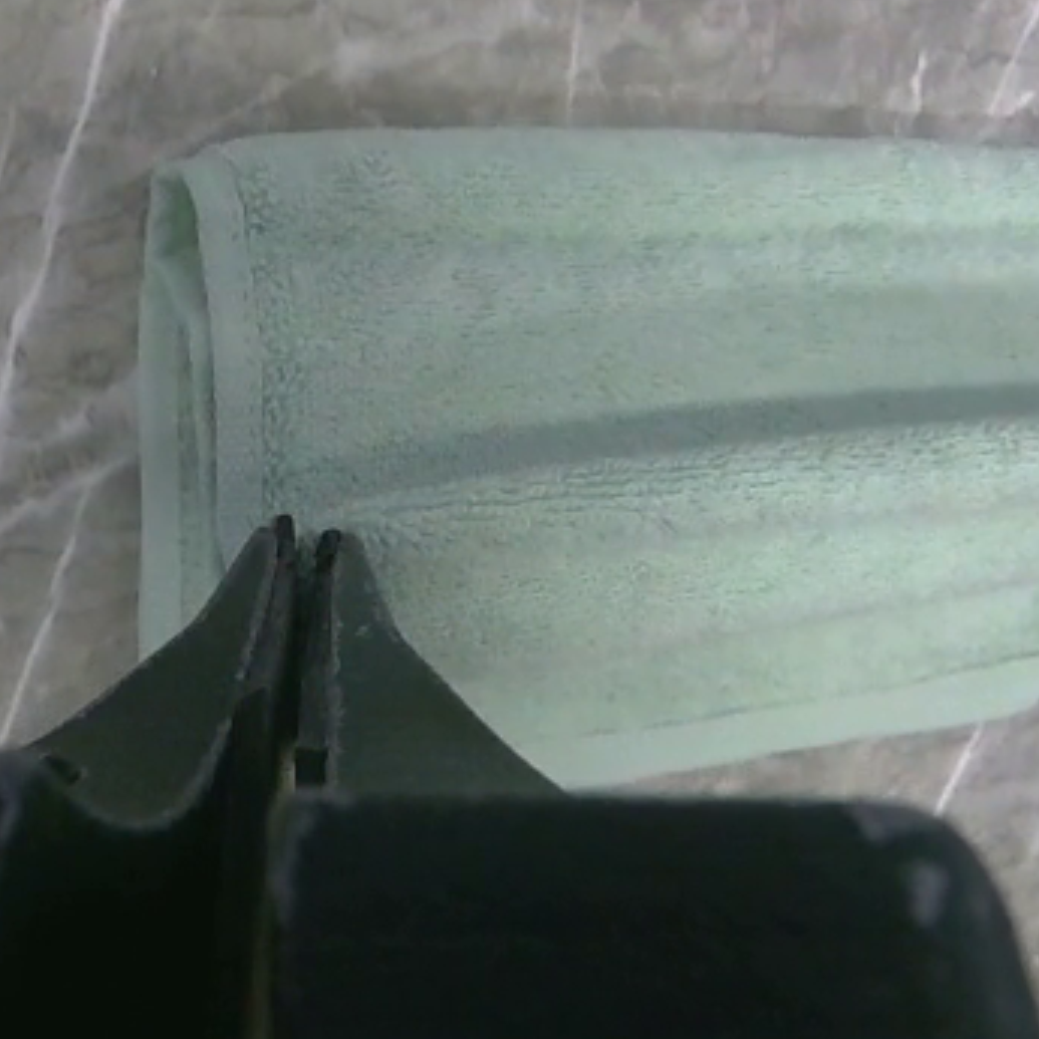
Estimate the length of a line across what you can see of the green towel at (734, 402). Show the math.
True size ≈ 14.4 cm
Endpoints: (734, 137), (734, 757)
Apparent size = 757 - 137 = 620 px
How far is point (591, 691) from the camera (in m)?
0.248
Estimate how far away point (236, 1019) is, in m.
0.065
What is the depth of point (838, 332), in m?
0.246
